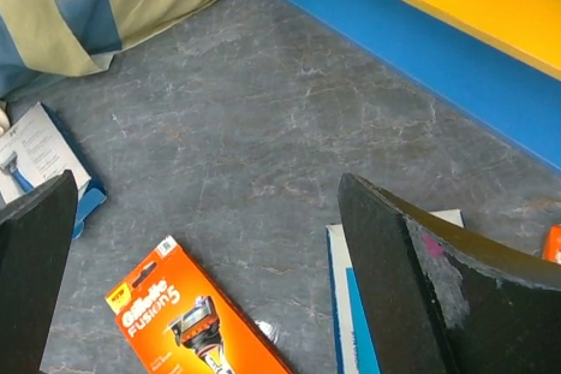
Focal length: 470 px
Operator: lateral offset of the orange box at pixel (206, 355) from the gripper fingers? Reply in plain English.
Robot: Best guess: 0.4 centimeters to the left.
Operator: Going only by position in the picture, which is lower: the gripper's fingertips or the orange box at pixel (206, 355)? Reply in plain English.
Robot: In the picture, the orange box at pixel (206, 355) appears lower than the gripper's fingertips.
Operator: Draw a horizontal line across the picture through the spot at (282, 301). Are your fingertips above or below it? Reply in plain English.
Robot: In the picture, the fingertips are above the spot at (282, 301).
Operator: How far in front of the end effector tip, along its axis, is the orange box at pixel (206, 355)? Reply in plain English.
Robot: Around 3.3 centimeters to go.
